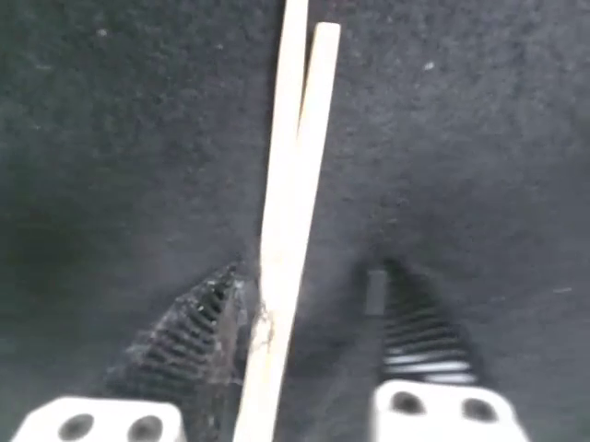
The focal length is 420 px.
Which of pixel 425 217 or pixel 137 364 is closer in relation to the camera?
pixel 137 364

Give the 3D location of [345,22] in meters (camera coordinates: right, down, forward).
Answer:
(0.012, -0.043, 0.094)

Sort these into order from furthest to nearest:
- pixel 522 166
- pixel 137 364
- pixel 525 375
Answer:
pixel 525 375 > pixel 522 166 > pixel 137 364

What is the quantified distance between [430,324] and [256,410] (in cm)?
6.4

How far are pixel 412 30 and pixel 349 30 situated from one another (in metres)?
0.014

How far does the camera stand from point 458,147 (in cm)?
10.6

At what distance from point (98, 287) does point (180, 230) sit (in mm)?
30

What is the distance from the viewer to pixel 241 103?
0.328ft

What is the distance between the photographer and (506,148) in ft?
0.349

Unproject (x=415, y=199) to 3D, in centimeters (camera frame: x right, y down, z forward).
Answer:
(3.3, -0.4, 11.1)

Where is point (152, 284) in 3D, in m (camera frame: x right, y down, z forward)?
(-0.039, 0.020, 0.119)

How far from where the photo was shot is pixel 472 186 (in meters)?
0.110

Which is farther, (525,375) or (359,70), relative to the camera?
(525,375)

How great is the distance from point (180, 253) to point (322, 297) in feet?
0.139

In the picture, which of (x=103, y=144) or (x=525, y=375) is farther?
(x=525, y=375)

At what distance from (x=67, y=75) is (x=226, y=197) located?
0.046 meters

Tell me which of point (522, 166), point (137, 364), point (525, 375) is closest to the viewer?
point (137, 364)

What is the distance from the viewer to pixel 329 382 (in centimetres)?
13.3

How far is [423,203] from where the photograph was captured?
112mm

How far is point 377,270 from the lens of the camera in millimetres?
117

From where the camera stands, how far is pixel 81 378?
5.16 inches

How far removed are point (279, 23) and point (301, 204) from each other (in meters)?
0.043

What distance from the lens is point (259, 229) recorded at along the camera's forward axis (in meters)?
0.113
